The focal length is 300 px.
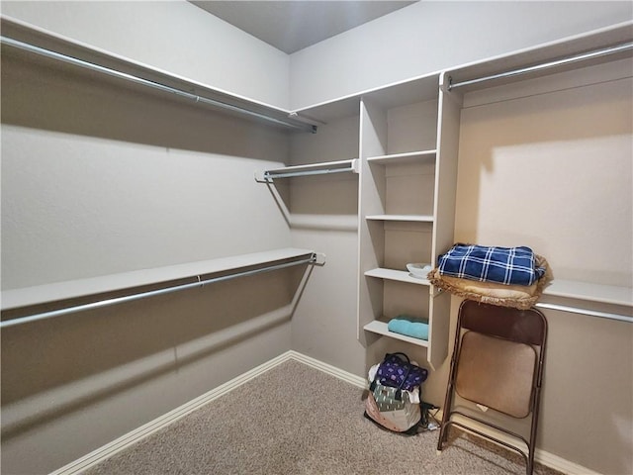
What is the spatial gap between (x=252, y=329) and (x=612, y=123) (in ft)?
8.30

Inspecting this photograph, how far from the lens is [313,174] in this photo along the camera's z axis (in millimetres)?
2328

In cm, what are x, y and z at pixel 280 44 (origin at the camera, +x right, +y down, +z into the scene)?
(-28, -152, 233)

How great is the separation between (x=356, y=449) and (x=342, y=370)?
730mm

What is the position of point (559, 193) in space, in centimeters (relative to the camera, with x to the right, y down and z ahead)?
(124, -22, 151)

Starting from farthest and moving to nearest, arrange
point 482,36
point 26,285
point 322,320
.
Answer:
point 322,320 → point 482,36 → point 26,285

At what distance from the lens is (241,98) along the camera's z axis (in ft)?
5.98

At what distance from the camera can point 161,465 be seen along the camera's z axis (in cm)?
163

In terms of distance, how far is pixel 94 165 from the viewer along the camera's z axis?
157 centimetres

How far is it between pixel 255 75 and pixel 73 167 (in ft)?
4.57

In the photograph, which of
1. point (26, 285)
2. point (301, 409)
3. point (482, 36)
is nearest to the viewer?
point (26, 285)

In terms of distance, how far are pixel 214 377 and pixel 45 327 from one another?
111 cm

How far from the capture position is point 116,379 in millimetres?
1704

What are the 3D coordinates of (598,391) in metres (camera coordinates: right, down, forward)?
(1.40, 0.76, 1.47)

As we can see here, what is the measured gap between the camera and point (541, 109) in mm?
1529

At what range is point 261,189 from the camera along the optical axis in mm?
2426

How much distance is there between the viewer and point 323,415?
2008 mm

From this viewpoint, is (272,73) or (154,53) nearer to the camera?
(154,53)

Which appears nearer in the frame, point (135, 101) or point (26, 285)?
point (26, 285)

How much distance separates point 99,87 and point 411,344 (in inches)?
96.0

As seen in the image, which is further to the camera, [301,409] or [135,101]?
[301,409]

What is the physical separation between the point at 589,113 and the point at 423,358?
166cm

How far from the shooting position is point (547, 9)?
4.79ft
